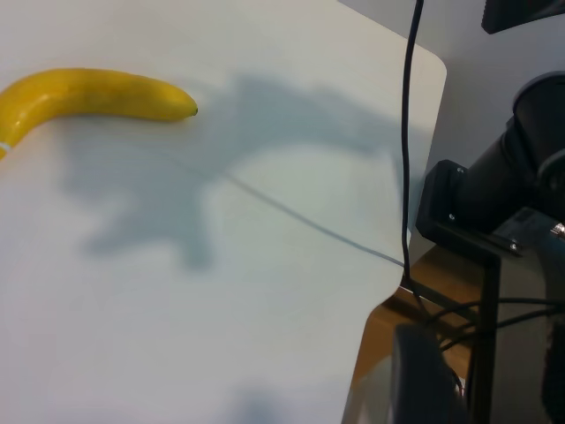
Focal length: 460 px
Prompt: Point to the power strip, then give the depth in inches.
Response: no power strip visible

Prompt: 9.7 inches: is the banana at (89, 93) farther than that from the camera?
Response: yes

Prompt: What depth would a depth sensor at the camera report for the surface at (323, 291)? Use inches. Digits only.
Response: 15.7

